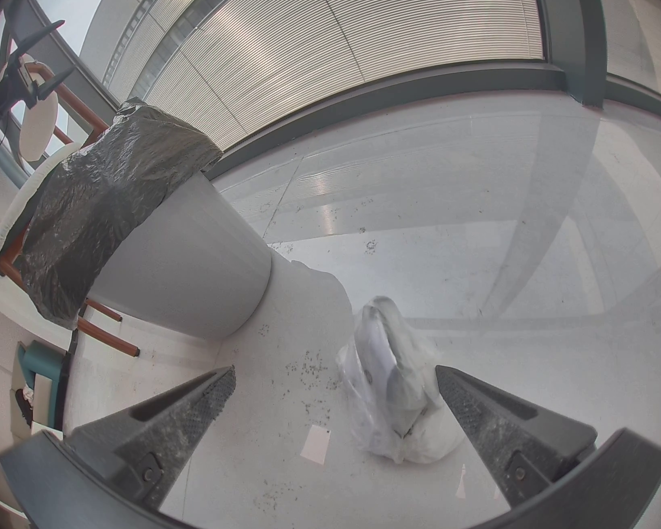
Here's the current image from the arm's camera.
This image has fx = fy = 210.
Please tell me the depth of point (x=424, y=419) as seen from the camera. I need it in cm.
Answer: 12.5 cm
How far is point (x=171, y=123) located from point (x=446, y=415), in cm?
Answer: 33.7 cm
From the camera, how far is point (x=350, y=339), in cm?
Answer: 19.5 cm
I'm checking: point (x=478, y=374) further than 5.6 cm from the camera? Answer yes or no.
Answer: yes
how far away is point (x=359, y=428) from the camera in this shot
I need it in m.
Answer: 0.145 m
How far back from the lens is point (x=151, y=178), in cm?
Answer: 12.0 cm
